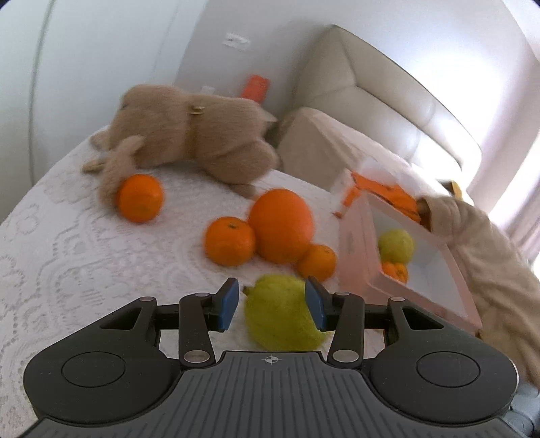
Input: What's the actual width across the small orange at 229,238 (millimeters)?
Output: 45 millimeters
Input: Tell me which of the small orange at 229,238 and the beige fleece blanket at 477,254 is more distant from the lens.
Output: The beige fleece blanket
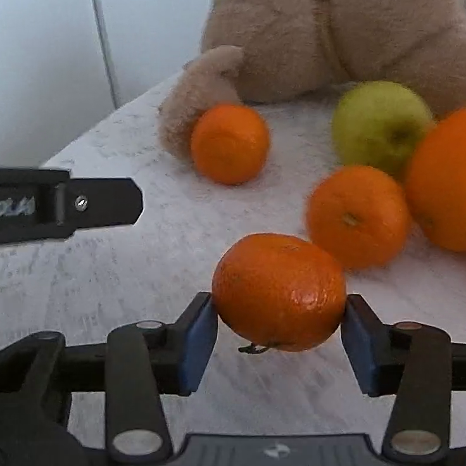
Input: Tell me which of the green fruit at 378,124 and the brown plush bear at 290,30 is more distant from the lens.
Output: The brown plush bear
